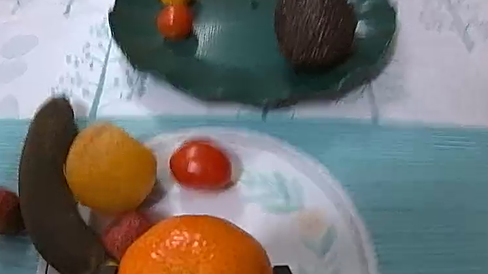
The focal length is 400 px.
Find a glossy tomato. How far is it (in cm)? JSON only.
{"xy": [200, 165], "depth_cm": 23.2}
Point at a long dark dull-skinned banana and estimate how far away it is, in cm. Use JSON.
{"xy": [53, 198], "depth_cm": 22.9}
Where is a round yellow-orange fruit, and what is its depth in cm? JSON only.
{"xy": [110, 168], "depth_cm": 21.3}
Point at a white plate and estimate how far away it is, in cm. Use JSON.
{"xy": [331, 218], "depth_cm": 22.9}
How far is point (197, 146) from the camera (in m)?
0.236
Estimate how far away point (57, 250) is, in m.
0.214
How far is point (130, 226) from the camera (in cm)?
21.3
